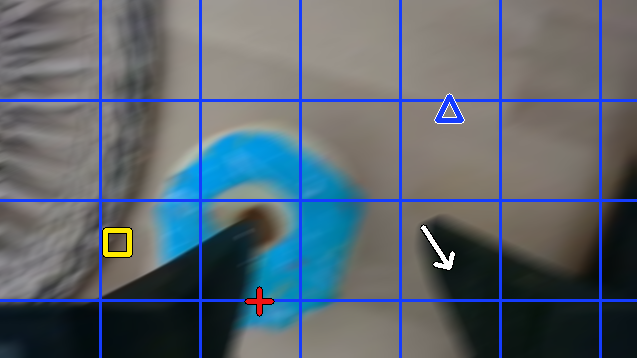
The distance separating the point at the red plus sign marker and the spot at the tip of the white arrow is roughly 6.9 cm.
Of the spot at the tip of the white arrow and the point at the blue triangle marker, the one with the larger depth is the point at the blue triangle marker.
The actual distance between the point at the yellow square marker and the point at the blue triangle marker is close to 15.8 cm.
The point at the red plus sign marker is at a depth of 11.9 cm.
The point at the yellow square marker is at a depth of 15.0 cm.
